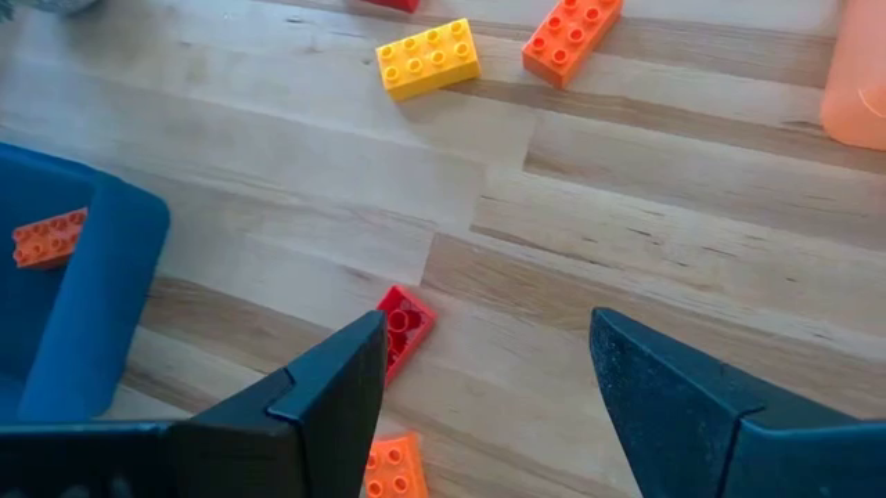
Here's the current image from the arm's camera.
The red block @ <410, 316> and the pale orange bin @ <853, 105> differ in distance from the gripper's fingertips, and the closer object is the red block.
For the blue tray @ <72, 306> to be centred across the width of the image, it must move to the right.
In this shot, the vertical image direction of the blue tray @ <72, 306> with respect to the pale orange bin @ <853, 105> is down.
